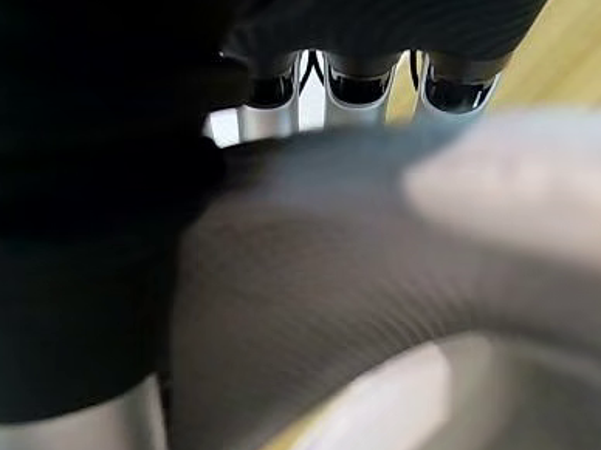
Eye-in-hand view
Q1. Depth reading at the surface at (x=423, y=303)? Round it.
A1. ~9 cm

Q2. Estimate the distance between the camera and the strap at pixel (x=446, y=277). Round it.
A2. ~9 cm

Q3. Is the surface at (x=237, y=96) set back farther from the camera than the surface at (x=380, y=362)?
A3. nope

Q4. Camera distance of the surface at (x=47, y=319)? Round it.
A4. ~5 cm

